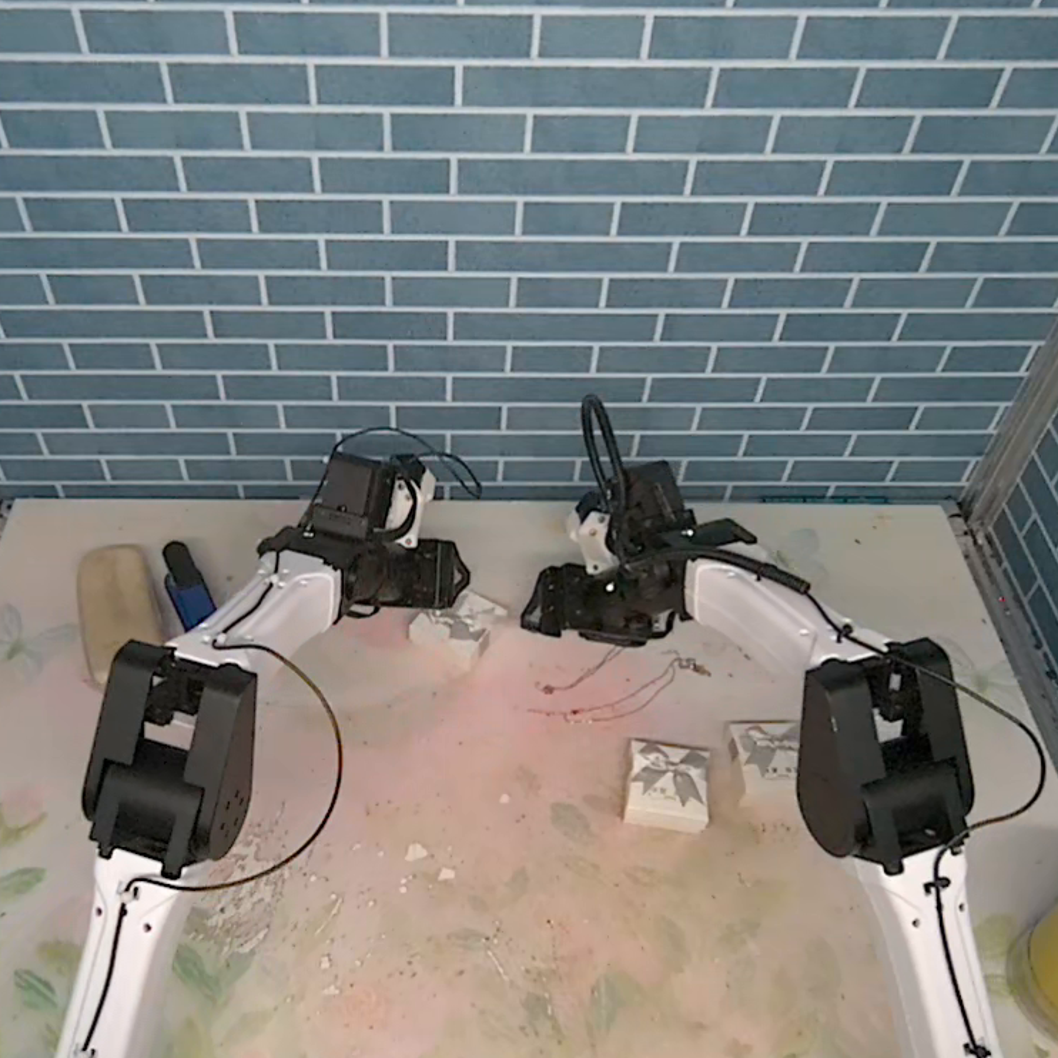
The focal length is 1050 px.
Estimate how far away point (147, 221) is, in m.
0.992
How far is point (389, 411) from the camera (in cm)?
117.1
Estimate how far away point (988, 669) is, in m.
1.106
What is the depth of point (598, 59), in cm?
87.8
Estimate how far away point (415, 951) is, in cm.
89.9
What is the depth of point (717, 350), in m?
1.116
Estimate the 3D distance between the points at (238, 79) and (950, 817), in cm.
79.6
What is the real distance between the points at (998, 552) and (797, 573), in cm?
28.0
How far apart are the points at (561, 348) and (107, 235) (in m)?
0.463
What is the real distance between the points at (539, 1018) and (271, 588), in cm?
42.0
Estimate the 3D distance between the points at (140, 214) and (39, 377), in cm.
24.7
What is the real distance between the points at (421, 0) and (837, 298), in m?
0.506
